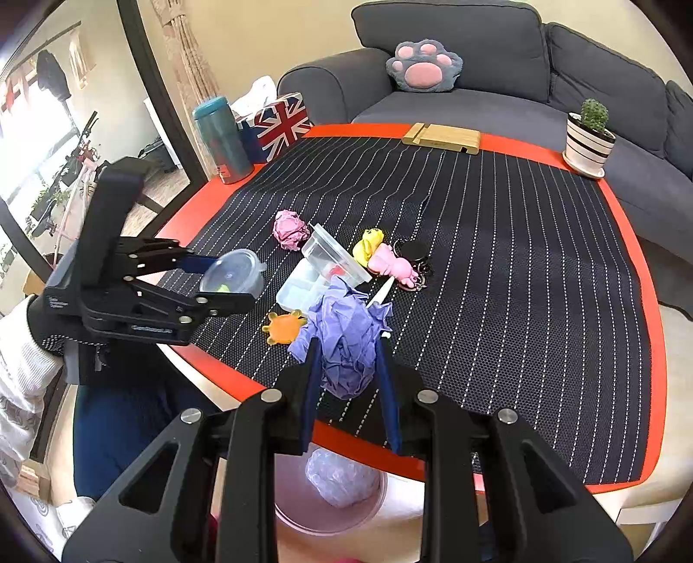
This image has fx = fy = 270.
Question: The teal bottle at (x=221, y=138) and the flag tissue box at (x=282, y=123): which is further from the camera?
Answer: the flag tissue box

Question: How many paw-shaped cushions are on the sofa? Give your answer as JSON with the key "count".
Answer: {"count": 1}

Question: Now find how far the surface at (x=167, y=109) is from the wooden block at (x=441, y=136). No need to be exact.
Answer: about 1.54 m

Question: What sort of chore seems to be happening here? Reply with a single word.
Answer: Tidying

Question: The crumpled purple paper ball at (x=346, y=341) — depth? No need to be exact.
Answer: about 0.12 m

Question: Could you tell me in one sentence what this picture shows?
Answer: Two black grippers reach over a table with a dark striped cover and an orange-red edge, one of them at a crumpled purple ball among small toys and clear plastic containers, with a grey sofa behind and a pink bin below.

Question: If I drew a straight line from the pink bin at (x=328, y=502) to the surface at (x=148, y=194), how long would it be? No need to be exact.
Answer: about 2.66 m

